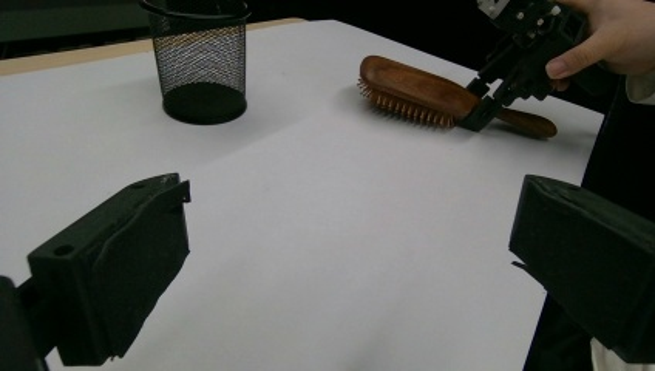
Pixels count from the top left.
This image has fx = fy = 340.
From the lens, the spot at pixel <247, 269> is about 20.6 cm away.
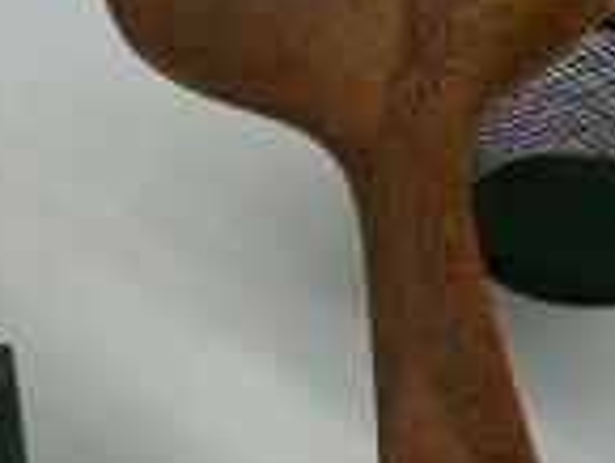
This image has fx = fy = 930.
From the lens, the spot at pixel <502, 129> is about 27.3 cm away.
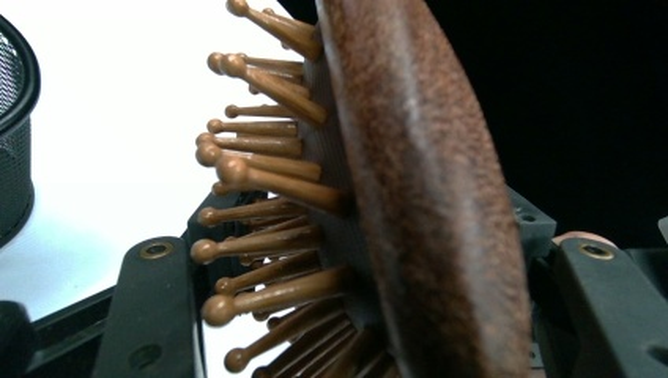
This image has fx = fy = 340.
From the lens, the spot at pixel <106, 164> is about 22.7 cm away.
